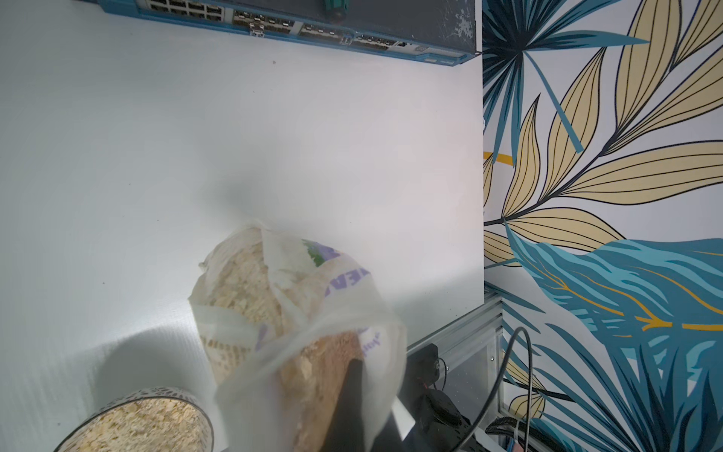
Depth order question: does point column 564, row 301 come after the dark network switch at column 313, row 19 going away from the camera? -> yes
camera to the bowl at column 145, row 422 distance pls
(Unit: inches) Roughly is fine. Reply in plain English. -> The depth of the bowl at column 145, row 422 is 9 in.
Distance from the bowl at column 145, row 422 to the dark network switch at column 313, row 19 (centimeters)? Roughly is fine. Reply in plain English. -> A string stretched from the dark network switch at column 313, row 19 to the bowl at column 145, row 422 would measure 39 cm.
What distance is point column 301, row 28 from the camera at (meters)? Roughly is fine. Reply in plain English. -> Relative to the camera, point column 301, row 28 sits at a depth of 0.28 m.
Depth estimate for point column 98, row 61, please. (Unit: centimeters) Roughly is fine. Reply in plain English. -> Point column 98, row 61 has a depth from the camera of 22 cm.
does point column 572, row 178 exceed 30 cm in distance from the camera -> yes
